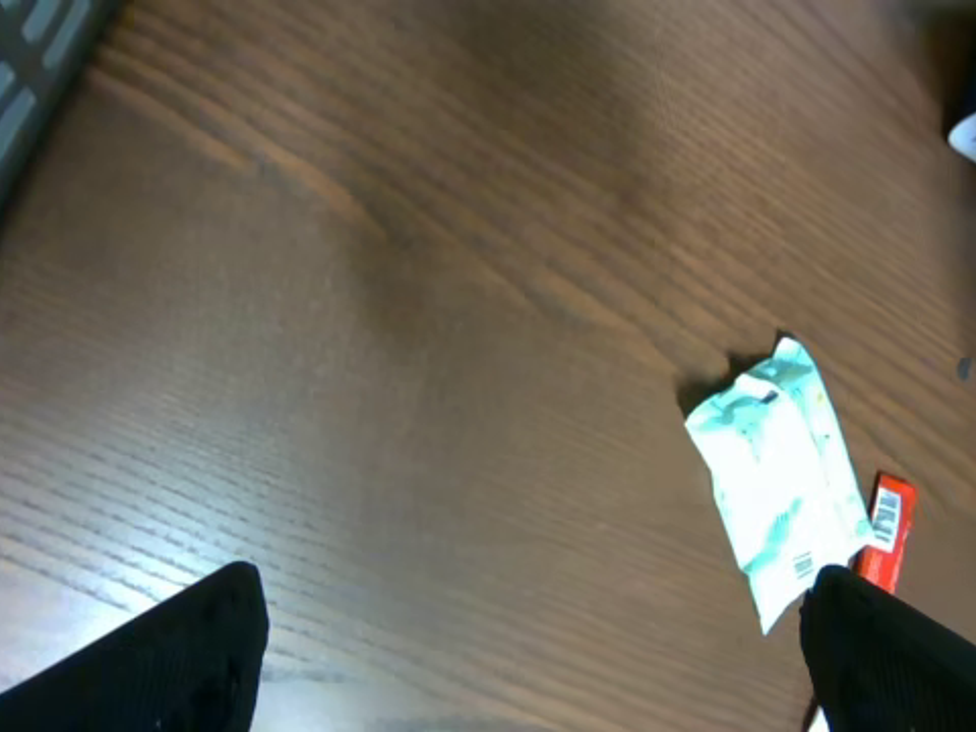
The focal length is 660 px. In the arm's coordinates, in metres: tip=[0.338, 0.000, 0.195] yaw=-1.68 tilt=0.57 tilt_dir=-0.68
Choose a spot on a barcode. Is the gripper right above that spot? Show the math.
Barcode: pixel (887, 499)
Where the gripper would land: (370, 450)
Error right in the picture ≈ 0.290 m
Error up in the picture ≈ -0.035 m
Picture right, in the arm's axes = (cos(yaw), sin(yaw)) = (cos(-1.68), sin(-1.68)) = (-0.109, -0.994)
Picture up, in the arm's axes = (-sin(yaw), cos(yaw)) = (0.994, -0.109)
Move = error right · picture right + error up · picture up = 0.290 · (-0.109, -0.994) + (-0.035) · (0.994, -0.109) = (-0.066, -0.284) m
New position = tip + move = (0.338, 0.000) + (-0.066, -0.284) = (0.272, -0.284) m
Length of the move = √((-0.066)² + (-0.284)²) = 0.292 m
Lined up (within 0.02 m)? 0.292 ≥ 0.02, so no
